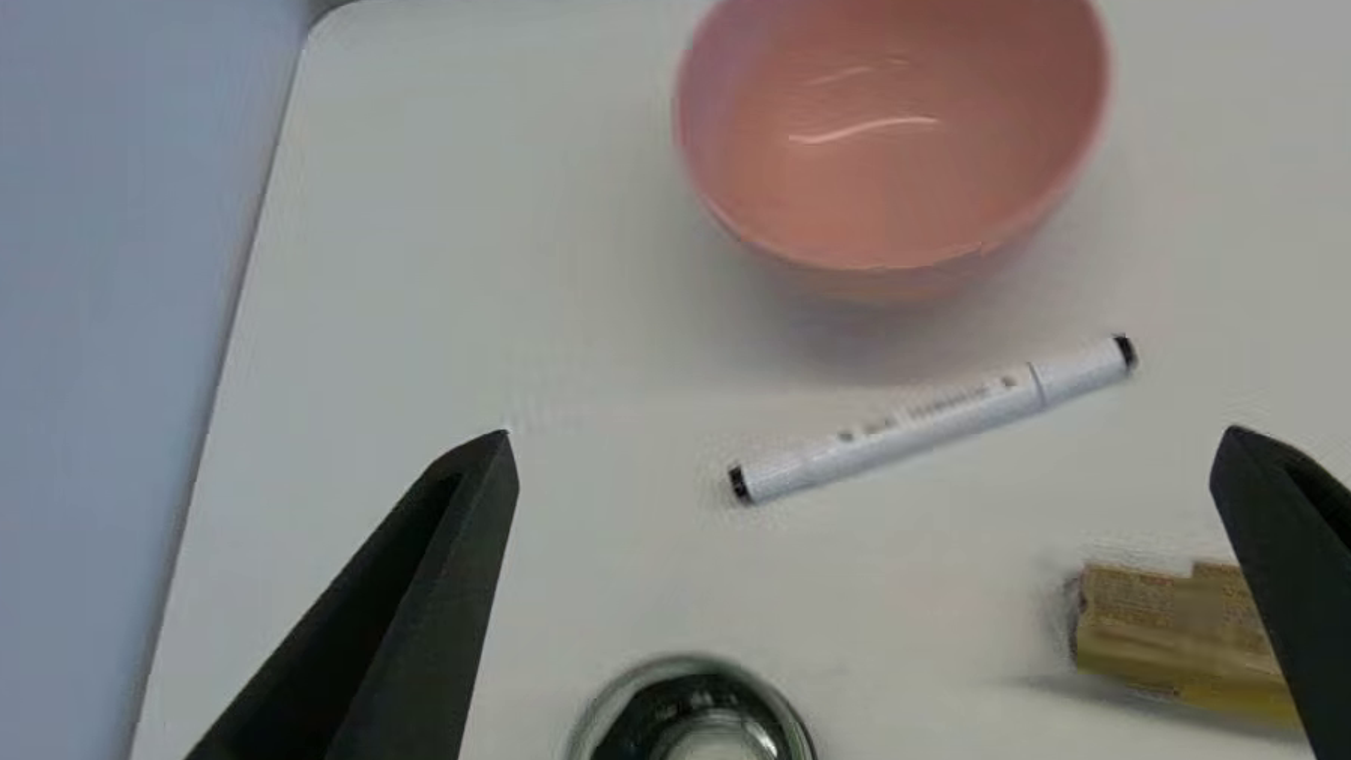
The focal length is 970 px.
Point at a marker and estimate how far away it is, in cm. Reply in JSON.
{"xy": [1033, 386], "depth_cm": 36.3}
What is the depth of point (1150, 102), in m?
0.404
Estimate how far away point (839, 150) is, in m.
0.397
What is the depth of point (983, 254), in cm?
31.6
